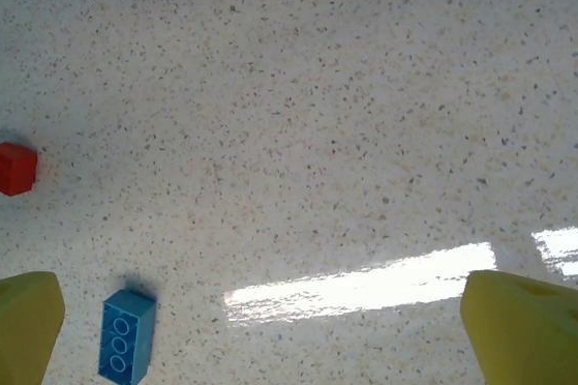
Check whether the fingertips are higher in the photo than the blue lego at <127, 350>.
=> yes
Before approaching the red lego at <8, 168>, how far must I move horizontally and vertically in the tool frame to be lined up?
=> left by 7.3in, down by 3.1in
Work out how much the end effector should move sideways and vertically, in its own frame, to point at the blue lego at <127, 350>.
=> left by 3.7in, down by 7.6in
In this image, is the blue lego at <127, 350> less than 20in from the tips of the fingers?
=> yes
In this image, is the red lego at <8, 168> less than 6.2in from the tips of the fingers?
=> no
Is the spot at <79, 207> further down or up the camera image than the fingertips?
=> up
